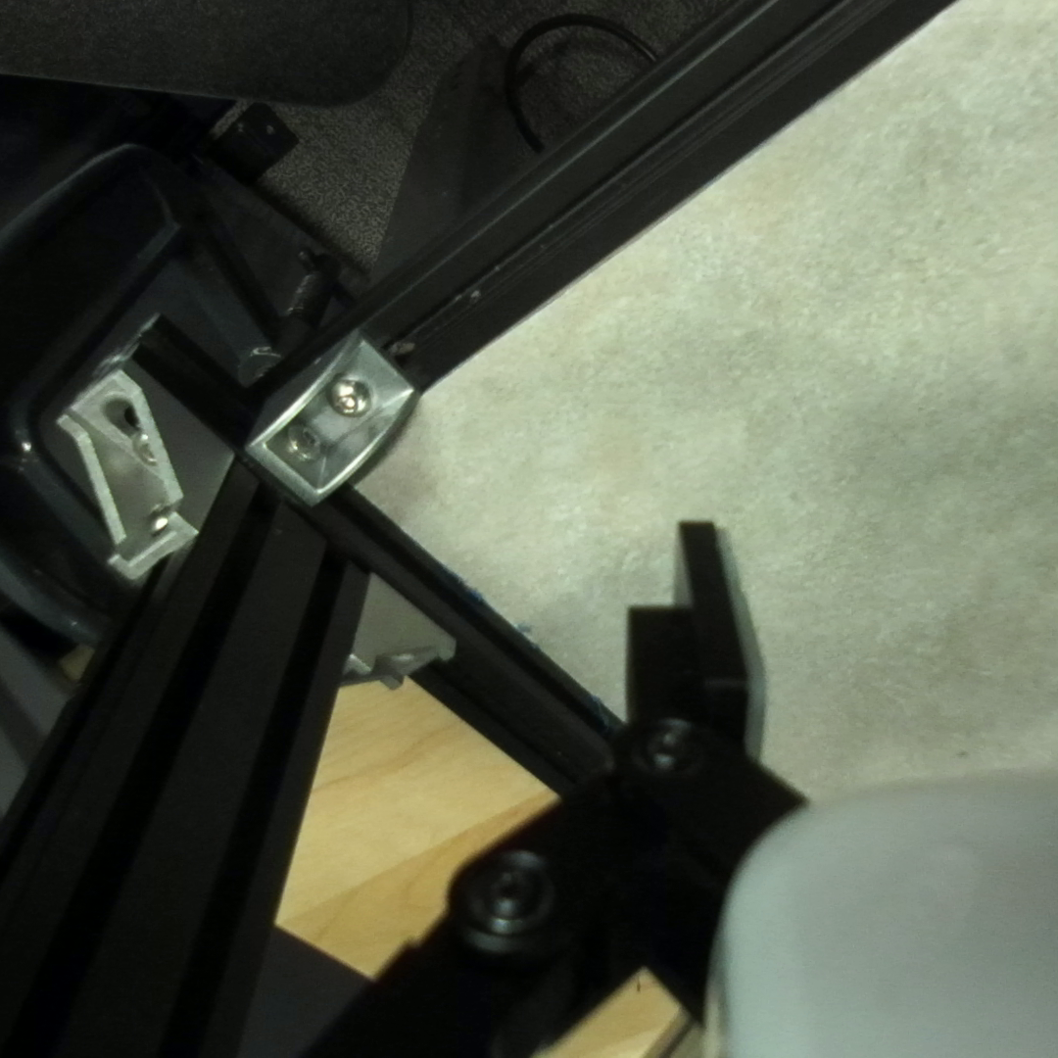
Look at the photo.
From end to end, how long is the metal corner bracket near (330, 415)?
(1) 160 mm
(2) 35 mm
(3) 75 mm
2
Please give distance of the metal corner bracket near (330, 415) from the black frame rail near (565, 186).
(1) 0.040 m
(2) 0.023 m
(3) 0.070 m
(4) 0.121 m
3
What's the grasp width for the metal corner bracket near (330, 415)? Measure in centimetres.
2.0 cm.
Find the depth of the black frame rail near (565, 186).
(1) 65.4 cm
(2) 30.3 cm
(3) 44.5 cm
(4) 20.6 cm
4
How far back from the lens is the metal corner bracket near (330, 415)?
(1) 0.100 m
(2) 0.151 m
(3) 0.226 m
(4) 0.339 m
3
